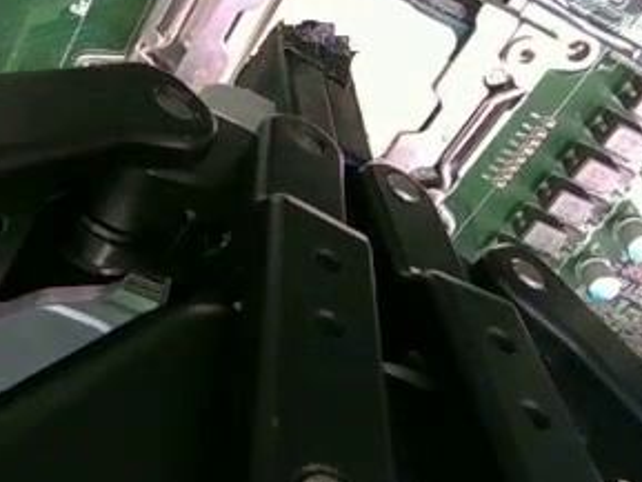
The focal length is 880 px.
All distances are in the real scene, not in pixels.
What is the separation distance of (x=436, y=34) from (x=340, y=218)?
0.090 m

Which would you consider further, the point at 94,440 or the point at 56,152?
the point at 56,152

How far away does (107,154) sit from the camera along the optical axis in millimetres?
99

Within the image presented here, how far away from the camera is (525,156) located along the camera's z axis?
0.216m

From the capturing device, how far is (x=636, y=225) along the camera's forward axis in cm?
22.7

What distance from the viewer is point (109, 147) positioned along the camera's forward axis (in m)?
0.098

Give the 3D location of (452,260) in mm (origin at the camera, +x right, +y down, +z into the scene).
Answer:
(17, 2, 116)

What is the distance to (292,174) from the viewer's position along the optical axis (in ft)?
0.368

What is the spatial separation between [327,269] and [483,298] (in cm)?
2.1

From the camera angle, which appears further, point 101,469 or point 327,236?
point 327,236

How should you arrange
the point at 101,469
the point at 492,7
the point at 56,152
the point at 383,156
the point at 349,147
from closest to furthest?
the point at 101,469 < the point at 56,152 < the point at 349,147 < the point at 492,7 < the point at 383,156

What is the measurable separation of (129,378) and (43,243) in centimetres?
3.5

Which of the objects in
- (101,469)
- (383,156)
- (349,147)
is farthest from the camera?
(383,156)

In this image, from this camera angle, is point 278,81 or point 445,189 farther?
point 445,189

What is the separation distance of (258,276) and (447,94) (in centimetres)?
11.9

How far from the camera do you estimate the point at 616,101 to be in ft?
0.681

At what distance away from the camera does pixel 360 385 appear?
0.261ft

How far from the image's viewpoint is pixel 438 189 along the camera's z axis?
8.45 inches

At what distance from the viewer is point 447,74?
0.636 feet

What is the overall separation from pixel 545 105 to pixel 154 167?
0.127 m

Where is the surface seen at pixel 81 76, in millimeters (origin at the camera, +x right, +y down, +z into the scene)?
(-30, -20, 105)

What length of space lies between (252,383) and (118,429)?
0.012 metres

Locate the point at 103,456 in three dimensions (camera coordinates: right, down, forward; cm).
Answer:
(-1.7, 1.7, 6.9)
